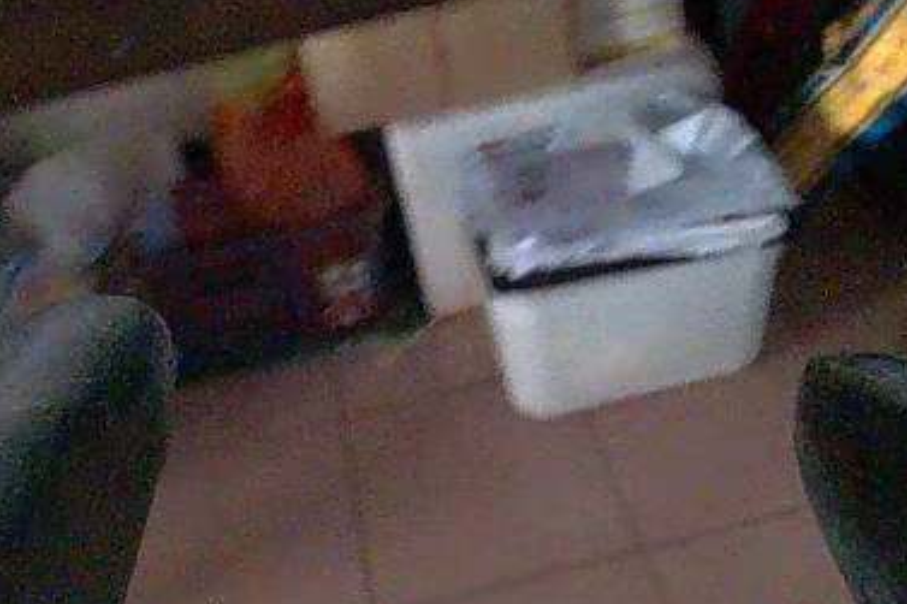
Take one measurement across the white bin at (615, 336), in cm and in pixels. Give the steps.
Physical size ≈ 29.3 cm
Edges: (499, 355), (765, 312)
Size in pixels = √((765 − 499)² + (355 − 312)²) = 269 px
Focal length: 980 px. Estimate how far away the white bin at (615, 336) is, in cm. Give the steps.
Depth = focal length × physical size ÷ size in pixels = 980 × 29.3 ÷ 269 = 106.7 cm
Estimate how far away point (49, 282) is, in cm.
112.3
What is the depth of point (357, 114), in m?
1.102
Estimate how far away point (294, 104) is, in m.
1.137
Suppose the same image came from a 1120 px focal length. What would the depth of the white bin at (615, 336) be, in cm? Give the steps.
Depth = focal length × physical size ÷ size in pixels = 1120 × 29.3 ÷ 269 = 122.0 cm
